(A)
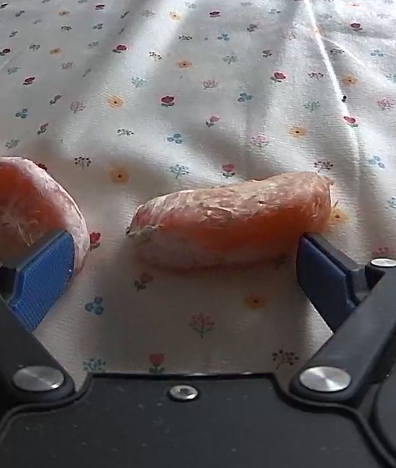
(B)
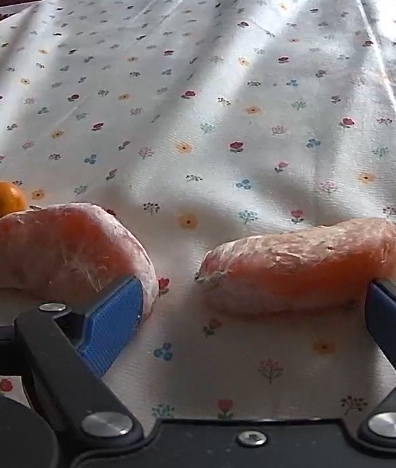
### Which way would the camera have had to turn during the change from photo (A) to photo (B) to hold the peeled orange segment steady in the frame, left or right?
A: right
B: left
A

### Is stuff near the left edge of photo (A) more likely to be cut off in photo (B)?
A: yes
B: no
B

